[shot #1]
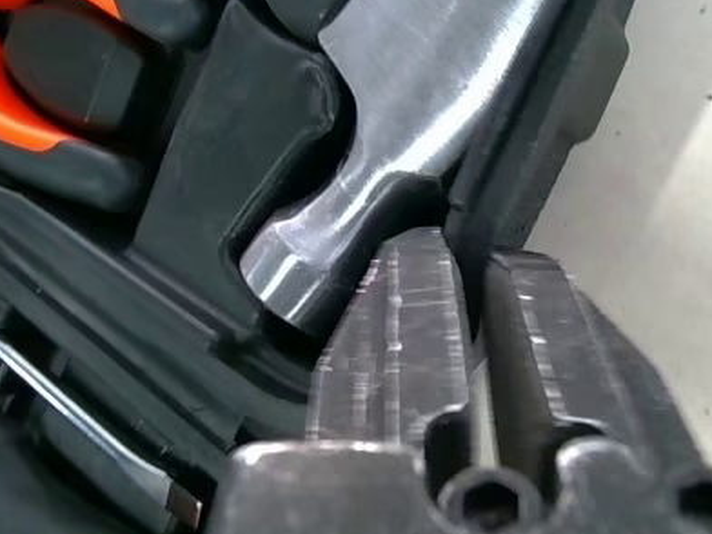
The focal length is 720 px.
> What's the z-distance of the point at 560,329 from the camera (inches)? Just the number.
3.0
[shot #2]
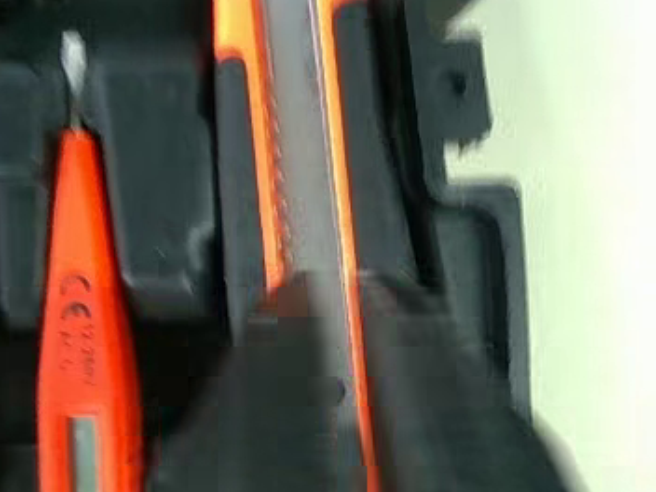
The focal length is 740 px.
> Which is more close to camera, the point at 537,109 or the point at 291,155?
point at 291,155
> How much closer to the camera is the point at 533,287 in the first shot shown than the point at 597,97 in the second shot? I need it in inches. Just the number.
2.8
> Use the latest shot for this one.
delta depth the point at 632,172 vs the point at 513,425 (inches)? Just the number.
3.4
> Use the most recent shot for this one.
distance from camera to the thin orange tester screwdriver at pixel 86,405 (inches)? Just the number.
4.7
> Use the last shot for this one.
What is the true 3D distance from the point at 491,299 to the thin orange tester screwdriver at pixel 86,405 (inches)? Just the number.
2.9
